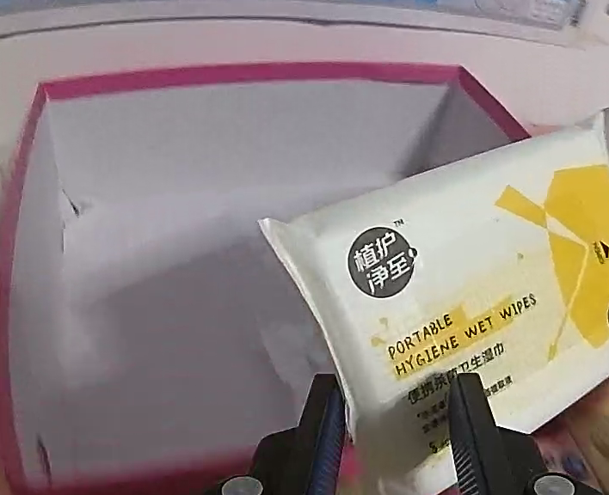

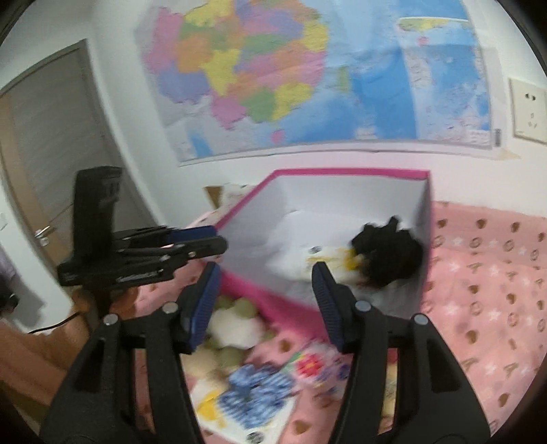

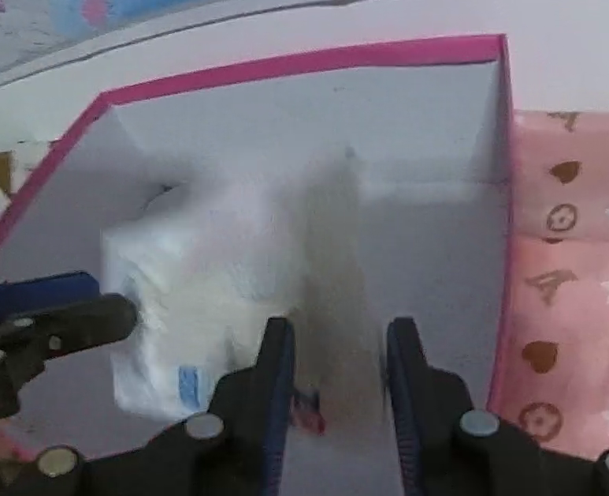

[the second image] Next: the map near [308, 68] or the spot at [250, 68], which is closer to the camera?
Should be the map near [308, 68].

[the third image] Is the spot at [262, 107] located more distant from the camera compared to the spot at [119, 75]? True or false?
False.

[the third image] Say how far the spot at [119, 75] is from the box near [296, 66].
~191 millimetres

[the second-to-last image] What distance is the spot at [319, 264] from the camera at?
It's roughly 110 millimetres from the lens.

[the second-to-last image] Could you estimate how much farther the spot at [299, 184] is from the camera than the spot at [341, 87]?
I'd say 137 millimetres.

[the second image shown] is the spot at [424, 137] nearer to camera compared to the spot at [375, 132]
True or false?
True.

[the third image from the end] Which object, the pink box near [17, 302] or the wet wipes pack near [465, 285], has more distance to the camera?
It would be the pink box.

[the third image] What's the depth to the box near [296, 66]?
Somewhere near 268 millimetres.

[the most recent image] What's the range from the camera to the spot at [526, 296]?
241 millimetres or so.

